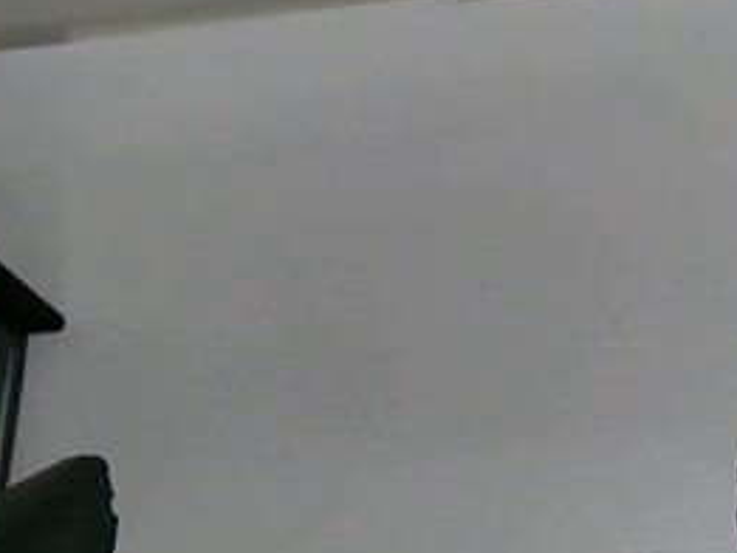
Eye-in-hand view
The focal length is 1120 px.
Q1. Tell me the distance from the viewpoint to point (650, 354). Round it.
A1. ~47cm

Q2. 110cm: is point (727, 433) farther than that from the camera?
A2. no

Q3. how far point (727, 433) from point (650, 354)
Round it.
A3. ~5cm

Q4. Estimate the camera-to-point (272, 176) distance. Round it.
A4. ~55cm

